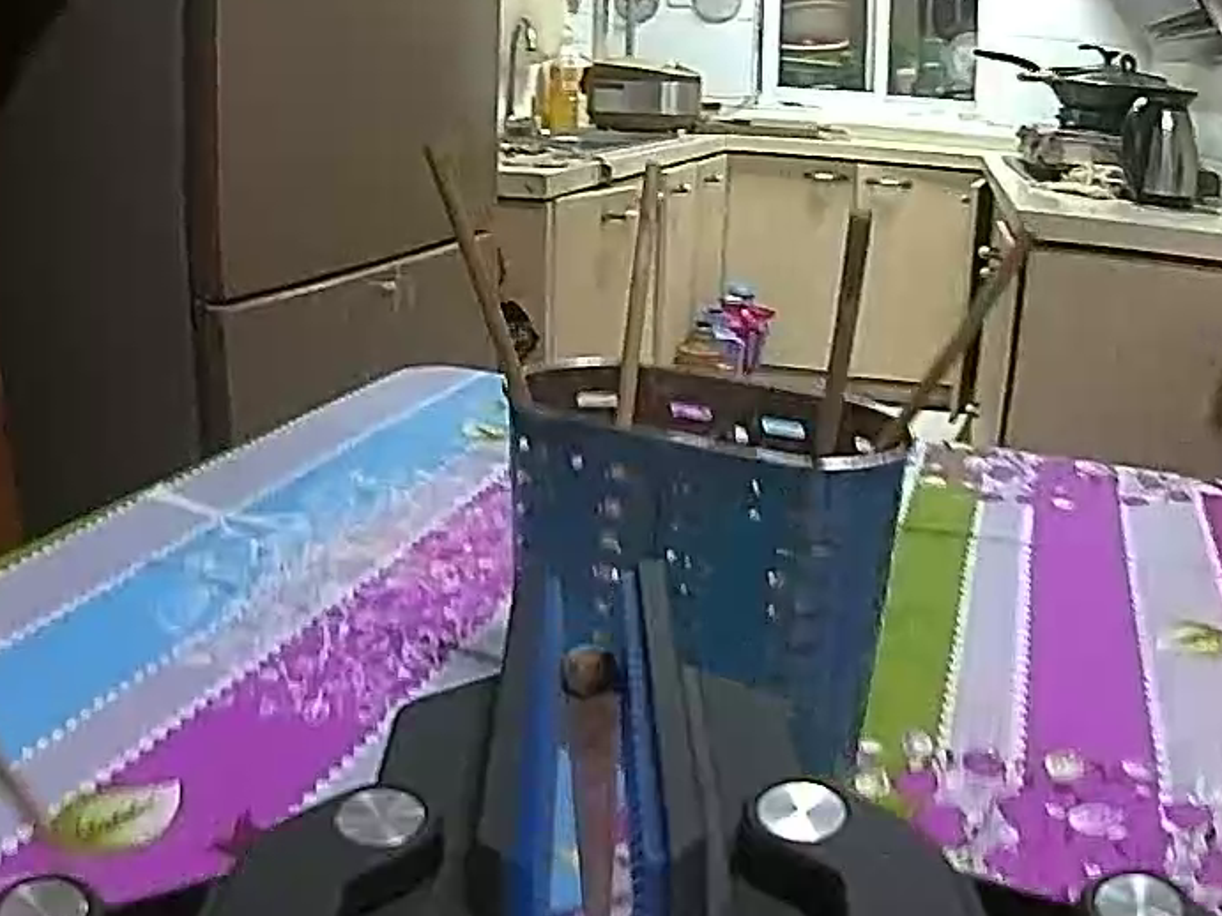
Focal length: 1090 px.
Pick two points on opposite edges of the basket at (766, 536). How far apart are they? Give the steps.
Actual span: about 13.8 cm
Opposite edges: (517, 531), (885, 593)
Span in pixels = sqrt((885 - 517)^2 + (593 - 531)^2) = 373 px
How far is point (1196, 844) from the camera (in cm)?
33.6
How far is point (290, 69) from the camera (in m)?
1.051
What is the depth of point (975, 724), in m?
0.428
